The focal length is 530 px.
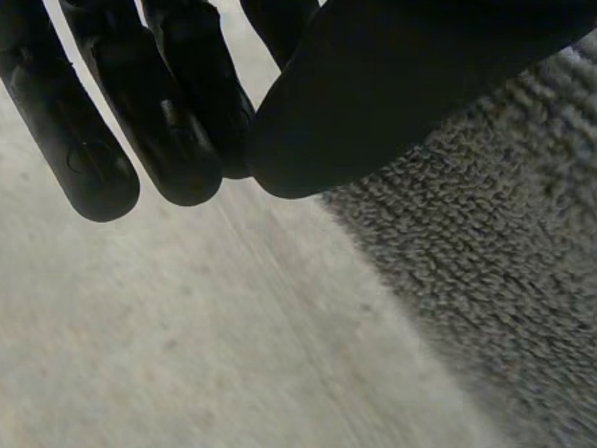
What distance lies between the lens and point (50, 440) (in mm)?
495

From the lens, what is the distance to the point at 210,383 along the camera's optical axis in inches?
21.48

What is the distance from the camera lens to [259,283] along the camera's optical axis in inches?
23.74

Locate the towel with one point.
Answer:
[532, 315]

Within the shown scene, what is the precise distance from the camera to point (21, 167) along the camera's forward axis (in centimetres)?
61.2

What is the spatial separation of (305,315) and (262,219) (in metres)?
0.13

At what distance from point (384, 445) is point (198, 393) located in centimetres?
19.6

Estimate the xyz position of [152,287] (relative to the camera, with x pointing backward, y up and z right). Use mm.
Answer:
(-578, -70, -161)

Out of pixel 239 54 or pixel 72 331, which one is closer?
pixel 72 331

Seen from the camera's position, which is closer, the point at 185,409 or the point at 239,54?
the point at 185,409

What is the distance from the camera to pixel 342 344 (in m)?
0.59

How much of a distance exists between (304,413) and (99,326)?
0.23 metres

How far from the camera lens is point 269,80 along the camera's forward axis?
734 millimetres

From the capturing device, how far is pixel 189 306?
0.58 meters

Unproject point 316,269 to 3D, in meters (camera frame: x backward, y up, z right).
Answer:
(-0.623, -0.052, 0.020)

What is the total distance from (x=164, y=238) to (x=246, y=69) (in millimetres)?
279

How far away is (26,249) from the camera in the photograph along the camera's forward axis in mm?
570
